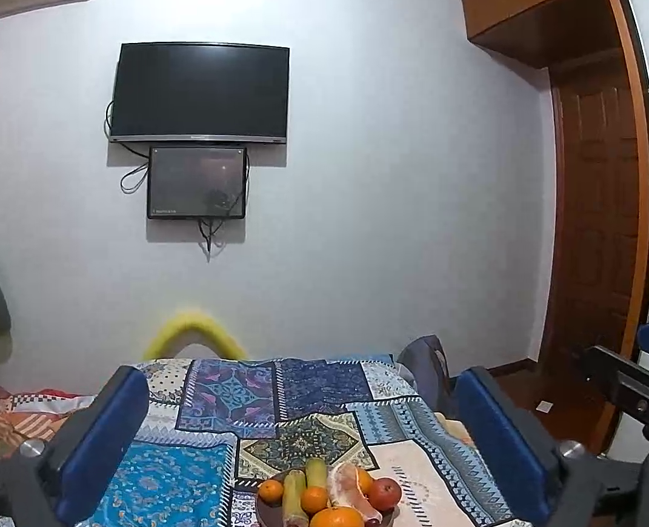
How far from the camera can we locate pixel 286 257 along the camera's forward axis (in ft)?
5.260

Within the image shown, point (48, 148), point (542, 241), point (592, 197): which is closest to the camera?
point (48, 148)

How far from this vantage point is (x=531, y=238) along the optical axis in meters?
2.089

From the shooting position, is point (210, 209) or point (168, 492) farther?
point (210, 209)

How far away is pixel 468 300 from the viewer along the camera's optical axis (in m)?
1.970

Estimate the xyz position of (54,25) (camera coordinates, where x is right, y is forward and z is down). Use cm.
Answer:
(-120.7, 109.7, -109.3)

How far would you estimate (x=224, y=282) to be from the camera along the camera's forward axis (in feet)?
5.021

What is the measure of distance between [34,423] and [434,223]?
6.028 feet

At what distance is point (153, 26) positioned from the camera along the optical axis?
1.264 m

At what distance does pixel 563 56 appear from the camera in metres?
1.668

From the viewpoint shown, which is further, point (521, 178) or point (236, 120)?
point (521, 178)

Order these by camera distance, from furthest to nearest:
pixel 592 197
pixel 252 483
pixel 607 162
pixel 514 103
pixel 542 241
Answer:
pixel 542 241, pixel 514 103, pixel 592 197, pixel 607 162, pixel 252 483

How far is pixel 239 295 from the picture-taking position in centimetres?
155.7

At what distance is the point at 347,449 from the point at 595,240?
195.3 cm

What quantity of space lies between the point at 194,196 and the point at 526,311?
2064mm

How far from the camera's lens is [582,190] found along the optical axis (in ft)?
5.935

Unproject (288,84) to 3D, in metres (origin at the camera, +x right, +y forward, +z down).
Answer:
(-0.142, 1.433, -0.751)

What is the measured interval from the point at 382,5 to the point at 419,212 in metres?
1.106

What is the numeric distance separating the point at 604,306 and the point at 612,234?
1.327 feet

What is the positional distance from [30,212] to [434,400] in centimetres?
196.8

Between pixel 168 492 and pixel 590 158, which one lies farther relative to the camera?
pixel 590 158

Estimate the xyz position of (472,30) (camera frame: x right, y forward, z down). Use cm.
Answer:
(86.3, 170.7, -132.1)

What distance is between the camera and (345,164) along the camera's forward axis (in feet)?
5.355
